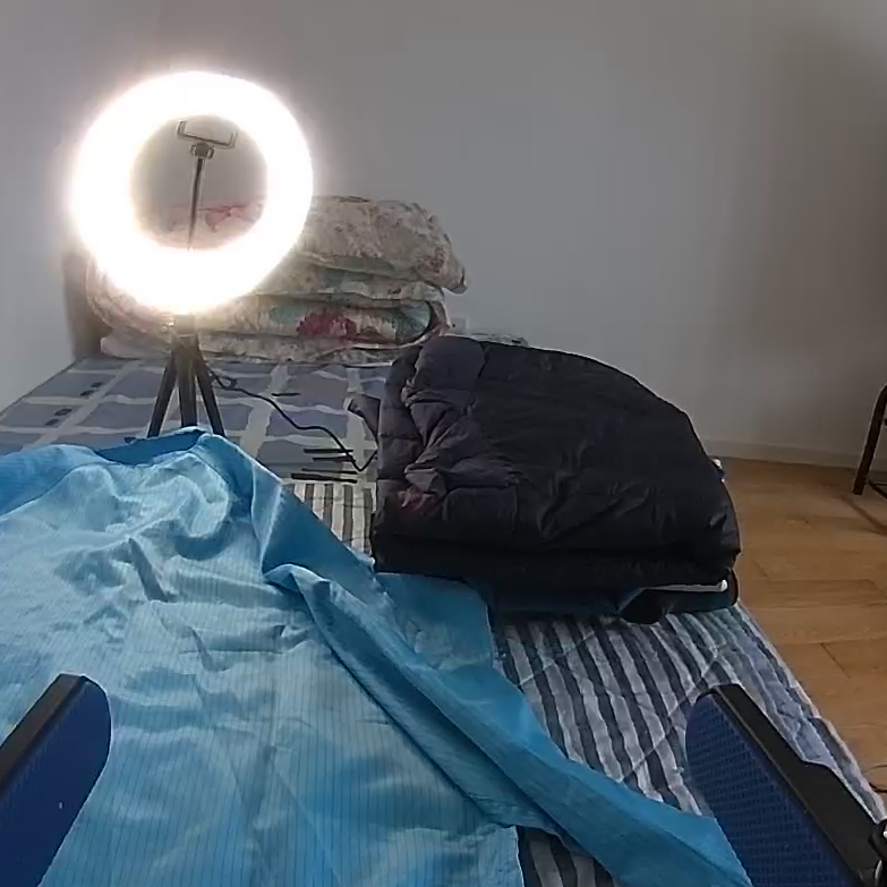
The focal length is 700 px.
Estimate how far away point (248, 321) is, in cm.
136.1
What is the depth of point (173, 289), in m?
0.775
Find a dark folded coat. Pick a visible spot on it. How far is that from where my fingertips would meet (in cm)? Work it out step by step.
Where the fingertips would meet: at (394, 662), depth: about 12.9 cm
Dark folded coat: at (547, 472), depth: about 52.6 cm
Forward = object depth - fingertip depth = 52.6 - 12.9 = 39.7 cm
Right of the fingertips: about 12.1 cm
Down from the fingertips: about -3.5 cm
Straight-line distance = sqrt(forward^2 + right^2 + down^2) = sqrt(39.7^2 + 12.1^2 + (-3.5)^2) = 41.7 cm
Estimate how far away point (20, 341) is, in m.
1.122
